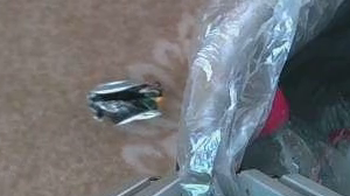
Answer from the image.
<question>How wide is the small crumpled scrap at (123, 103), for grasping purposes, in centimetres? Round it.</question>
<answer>4</answer>
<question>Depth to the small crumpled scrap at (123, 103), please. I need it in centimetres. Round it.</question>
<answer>47</answer>
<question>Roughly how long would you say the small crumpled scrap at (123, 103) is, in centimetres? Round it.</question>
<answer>7</answer>
